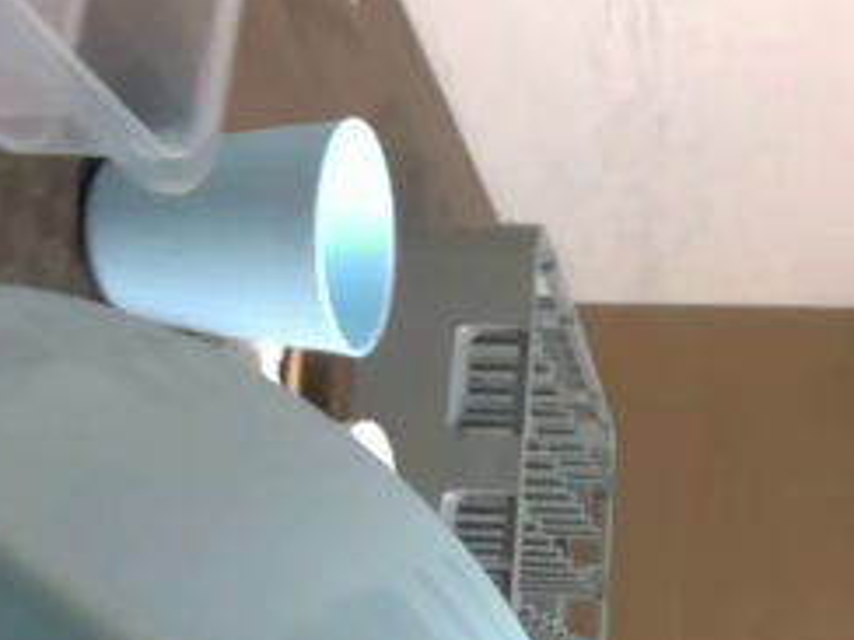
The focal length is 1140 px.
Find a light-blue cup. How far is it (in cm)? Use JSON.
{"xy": [250, 257], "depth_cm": 34.6}
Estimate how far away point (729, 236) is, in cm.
102.8
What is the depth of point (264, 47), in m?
0.505
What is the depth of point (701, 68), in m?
0.770
